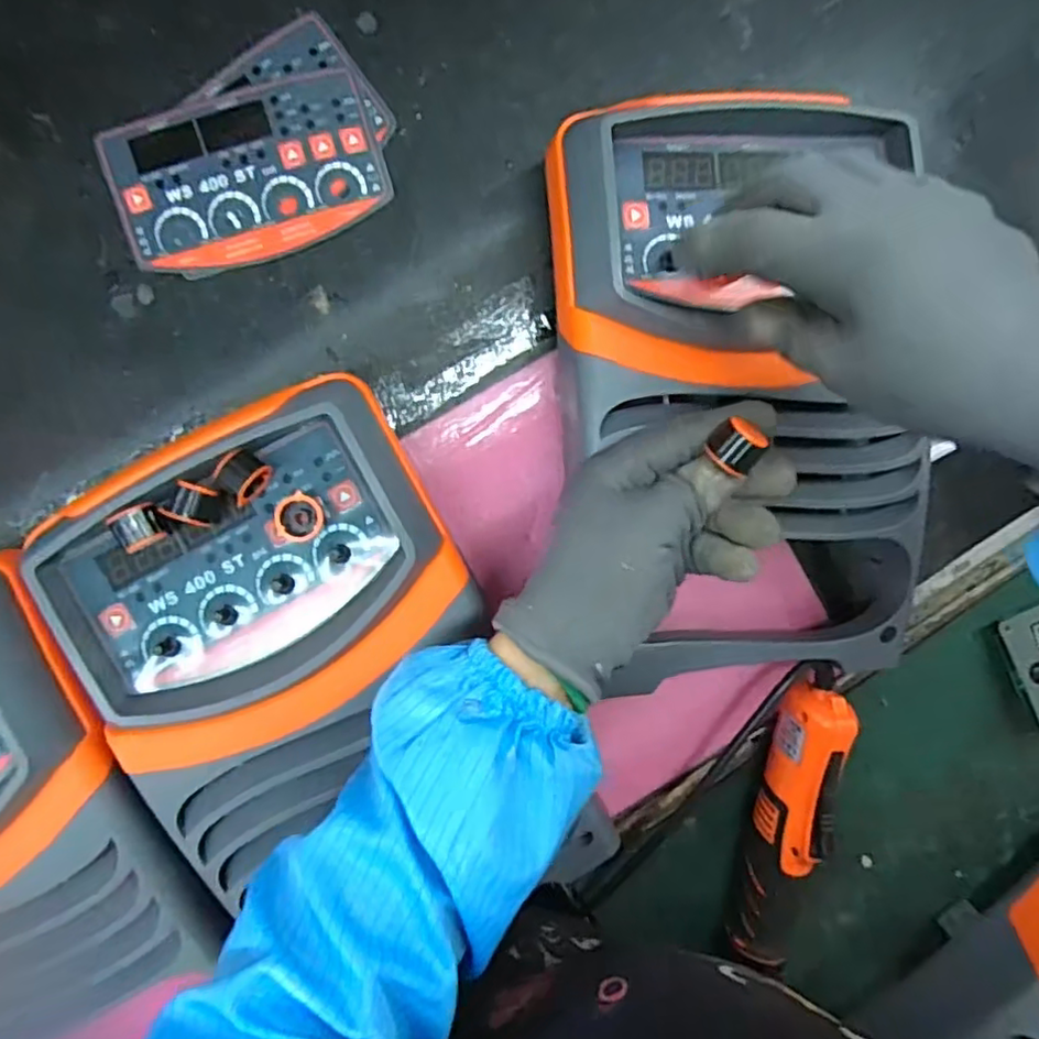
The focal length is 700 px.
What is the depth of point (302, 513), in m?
0.340
